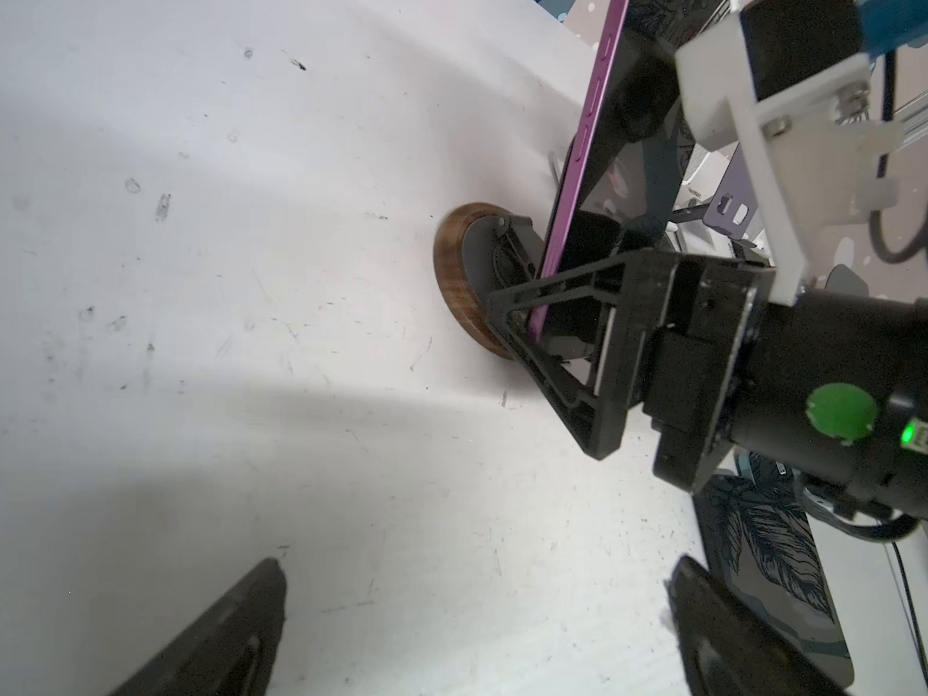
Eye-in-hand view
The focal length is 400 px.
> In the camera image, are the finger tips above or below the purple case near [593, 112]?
The finger tips appear below the purple case near [593, 112] in the camera image.
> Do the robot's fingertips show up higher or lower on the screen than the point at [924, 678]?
In the picture, the robot's fingertips appear higher than the point at [924, 678].
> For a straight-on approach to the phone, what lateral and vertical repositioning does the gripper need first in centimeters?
Go 6.7 centimetres to the right and 8.4 centimetres up.
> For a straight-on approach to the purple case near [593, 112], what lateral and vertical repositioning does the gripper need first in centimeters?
Go 4.7 centimetres to the right and 9.4 centimetres up.
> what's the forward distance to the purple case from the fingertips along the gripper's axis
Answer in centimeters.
Roughly 11.6 centimetres ahead of the tips.
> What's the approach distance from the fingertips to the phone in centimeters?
12.5 centimetres ahead.
